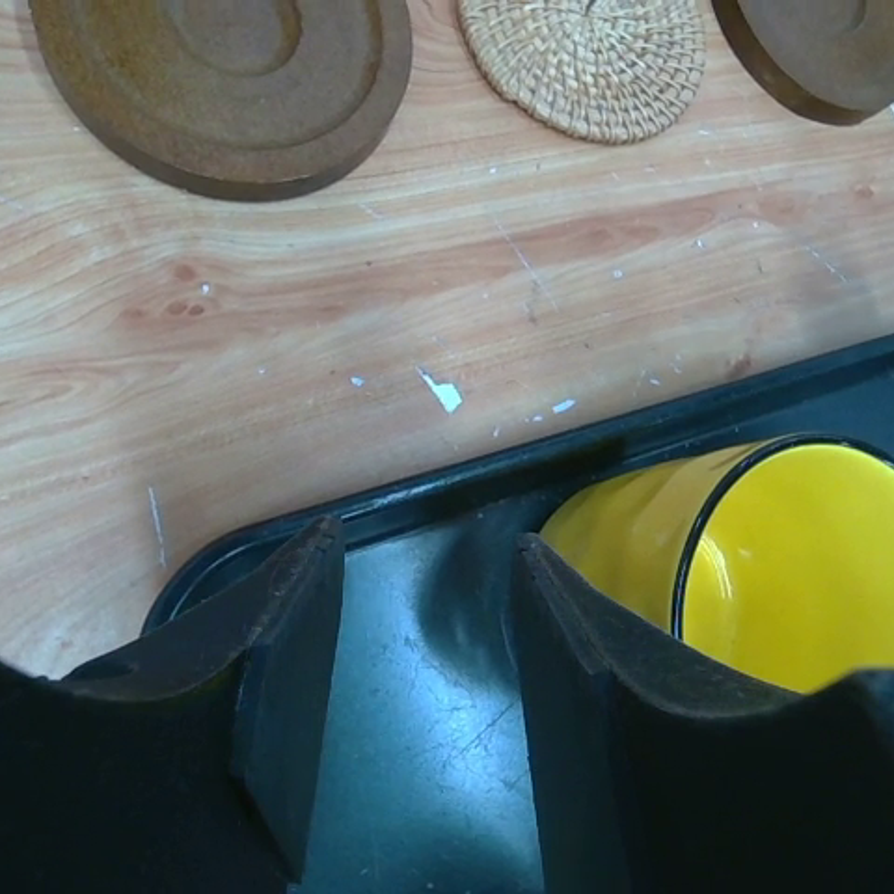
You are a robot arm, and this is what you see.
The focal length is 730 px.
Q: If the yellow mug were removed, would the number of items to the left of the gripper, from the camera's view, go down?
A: no
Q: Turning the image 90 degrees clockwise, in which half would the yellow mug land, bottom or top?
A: bottom
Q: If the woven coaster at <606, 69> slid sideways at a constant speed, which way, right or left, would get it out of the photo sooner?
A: right
